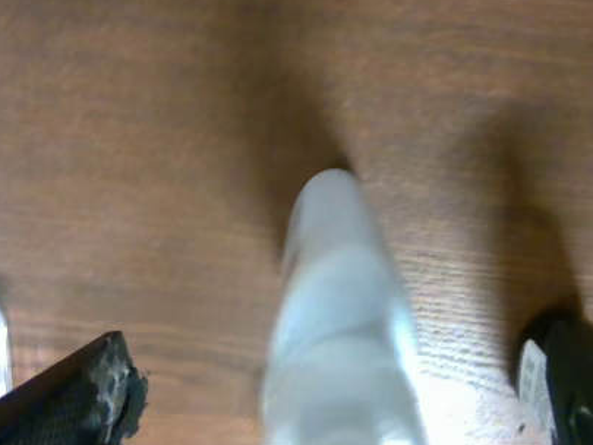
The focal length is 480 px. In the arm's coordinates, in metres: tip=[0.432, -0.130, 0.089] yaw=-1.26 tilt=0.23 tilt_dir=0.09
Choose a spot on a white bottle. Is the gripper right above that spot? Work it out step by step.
White bottle: at (338, 393)
Where the gripper would land: (318, 358)
Gap right in the image: about 0.004 m
Gap up in the image: about -0.004 m
Image right, in the arm's axes = (cos(yaw), sin(yaw)) = (cos(-1.26), sin(-1.26)) = (0.306, -0.952)
Image up, in the arm's axes = (-sin(yaw), cos(yaw)) = (0.952, 0.306)
Move = gap right * image right + gap up * image up = 0.004 * (0.306, -0.952) + (-0.004) * (0.952, 0.306) = (-0.003, -0.005) m
Goal = tip + move = (0.432, -0.130) + (-0.003, -0.005) = (0.429, -0.135) m
Distance to move = sqrt((-0.003)^2 + (-0.005)^2) = 0.006 m
Lined up (within 0.02 m)? 0.006 < 0.02, so yes
